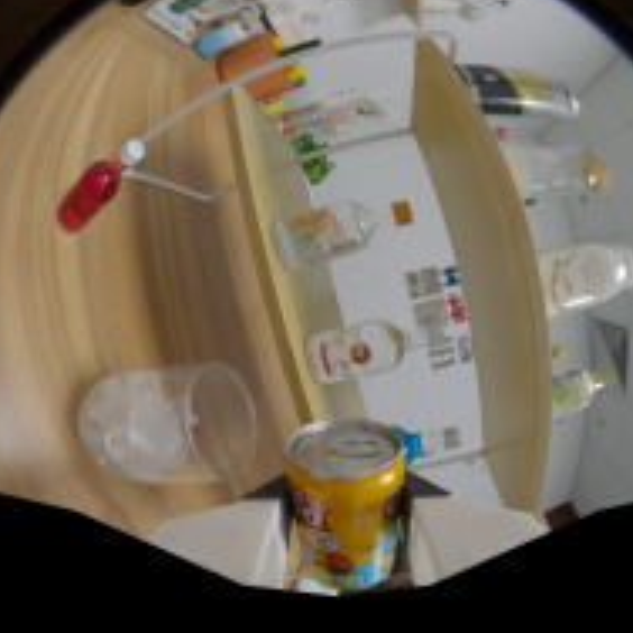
What's the range from the camera to the spot at 328,398 in centimeters? Use a full sentence.
From where the picture was taken, the spot at 328,398 is about 23.8 cm away.
which one closer to camera, the red label @ 358,351 or the spot at 146,442? Use a full sentence.
Between the red label @ 358,351 and the spot at 146,442, the one more in the foreground is the spot at 146,442.
nearer the camera? the spot at 378,250 or the spot at 183,234
Use a full sentence.
Measured from the camera, the closer of the spot at 378,250 and the spot at 183,234 is the spot at 183,234.
dist the red label @ 358,351 to the spot at 217,240 in centimeters? Use a full sentence.
The distance separating the red label @ 358,351 and the spot at 217,240 is roughly 32.2 cm.
